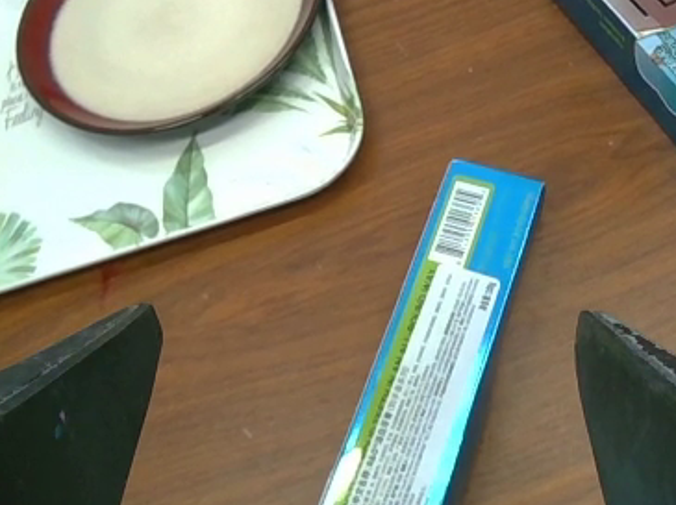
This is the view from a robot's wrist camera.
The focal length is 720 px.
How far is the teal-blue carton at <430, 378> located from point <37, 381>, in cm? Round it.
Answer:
23
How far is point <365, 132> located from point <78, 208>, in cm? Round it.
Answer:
18
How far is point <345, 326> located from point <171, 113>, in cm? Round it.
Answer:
17
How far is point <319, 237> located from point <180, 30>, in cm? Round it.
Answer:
18
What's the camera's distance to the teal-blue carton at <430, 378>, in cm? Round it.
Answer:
31
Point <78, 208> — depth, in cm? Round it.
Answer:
44
